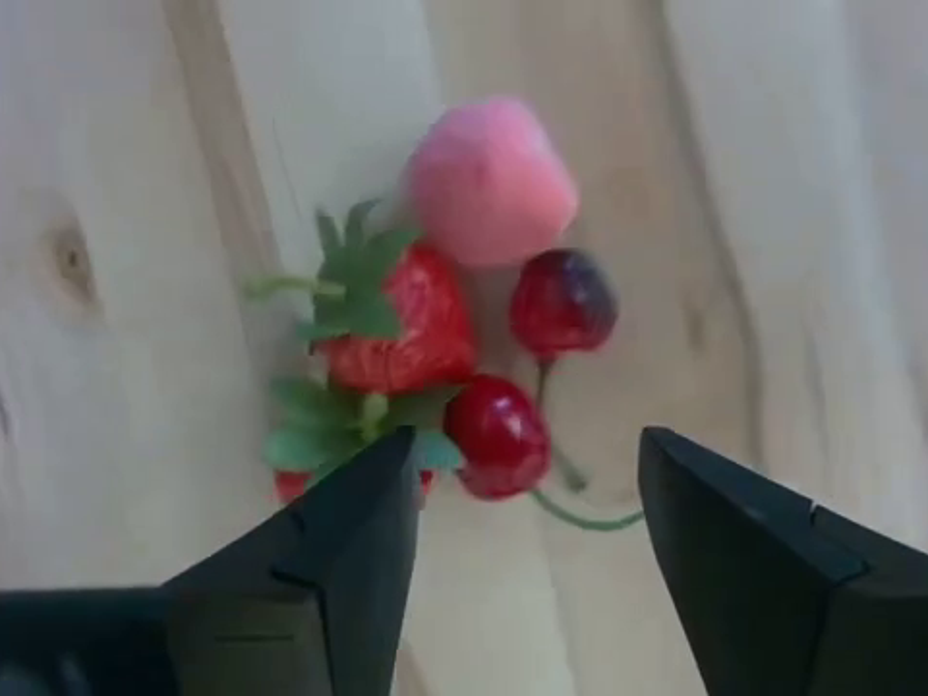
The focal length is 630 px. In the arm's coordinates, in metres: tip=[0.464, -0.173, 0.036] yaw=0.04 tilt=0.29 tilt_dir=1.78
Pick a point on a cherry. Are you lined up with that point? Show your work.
Cherry: at (495, 428)
Where the gripper would land: (543, 429)
Gap right in the image ≈ -0.009 m
Gap up in the image ≈ 0.000 m
Image right, in the arm's axes = (cos(yaw), sin(yaw)) = (cos(0.04), sin(0.04)) = (0.999, 0.040)
Image up, in the arm's axes = (-sin(yaw), cos(yaw)) = (-0.040, 0.999)
Move = gap right × image right + gap up × image up = -0.009 × (0.999, 0.040) + 0.000 × (-0.040, 0.999) = (-0.009, 0.000) m
Goal = tip + move = (0.464, -0.173) + (-0.009, 0.000) = (0.455, -0.173) m
Distance to move = √((-0.009)² + 0.000²) = 0.009 m
Lined up (within 0.02 m)? 0.009 < 0.02, so yes
